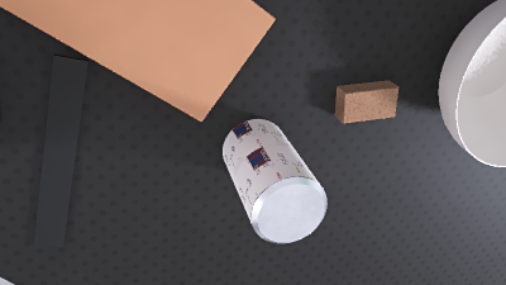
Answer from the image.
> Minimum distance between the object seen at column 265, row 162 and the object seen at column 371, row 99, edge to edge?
0.06 metres
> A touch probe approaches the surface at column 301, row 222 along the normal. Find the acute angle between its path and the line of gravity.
0 deg
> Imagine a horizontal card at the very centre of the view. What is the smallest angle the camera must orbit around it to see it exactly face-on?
31 deg
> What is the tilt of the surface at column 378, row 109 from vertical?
90 deg
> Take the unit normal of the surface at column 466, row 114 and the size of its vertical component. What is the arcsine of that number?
52 deg
